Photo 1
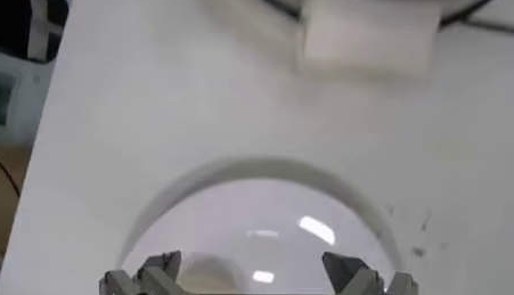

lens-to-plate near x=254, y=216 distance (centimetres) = 40
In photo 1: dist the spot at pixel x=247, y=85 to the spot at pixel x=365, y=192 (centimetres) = 18
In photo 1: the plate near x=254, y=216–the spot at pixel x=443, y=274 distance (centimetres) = 23
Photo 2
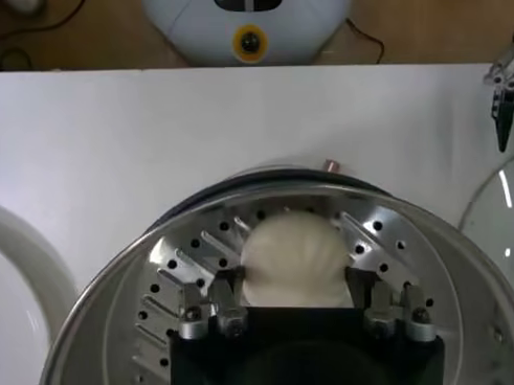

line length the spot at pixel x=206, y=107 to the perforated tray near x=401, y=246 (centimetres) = 25
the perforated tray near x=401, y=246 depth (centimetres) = 26
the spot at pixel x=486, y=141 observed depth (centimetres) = 39
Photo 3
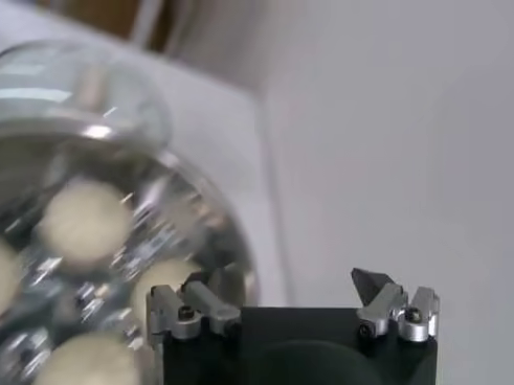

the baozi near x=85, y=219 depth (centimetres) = 32
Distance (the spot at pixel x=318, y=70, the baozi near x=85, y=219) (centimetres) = 54
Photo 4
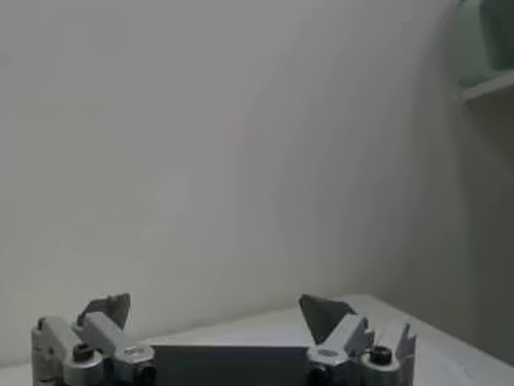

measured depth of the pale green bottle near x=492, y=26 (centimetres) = 75
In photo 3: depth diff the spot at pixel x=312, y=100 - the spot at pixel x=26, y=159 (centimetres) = 35
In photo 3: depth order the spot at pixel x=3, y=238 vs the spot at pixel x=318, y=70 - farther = spot at pixel x=318, y=70
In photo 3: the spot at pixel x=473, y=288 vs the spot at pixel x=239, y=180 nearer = spot at pixel x=473, y=288
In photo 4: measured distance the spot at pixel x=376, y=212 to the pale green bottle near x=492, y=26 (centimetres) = 33
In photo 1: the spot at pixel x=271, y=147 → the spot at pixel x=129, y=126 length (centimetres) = 16
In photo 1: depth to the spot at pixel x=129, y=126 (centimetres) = 40
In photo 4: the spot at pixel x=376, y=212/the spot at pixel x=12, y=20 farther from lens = spot at pixel x=376, y=212
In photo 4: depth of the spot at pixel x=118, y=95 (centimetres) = 66
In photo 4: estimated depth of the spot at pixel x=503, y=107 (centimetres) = 80
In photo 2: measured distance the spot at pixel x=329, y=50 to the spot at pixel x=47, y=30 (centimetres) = 85
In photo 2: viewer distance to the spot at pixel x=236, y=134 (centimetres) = 39
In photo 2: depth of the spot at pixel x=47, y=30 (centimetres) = 105
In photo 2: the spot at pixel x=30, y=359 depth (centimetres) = 41
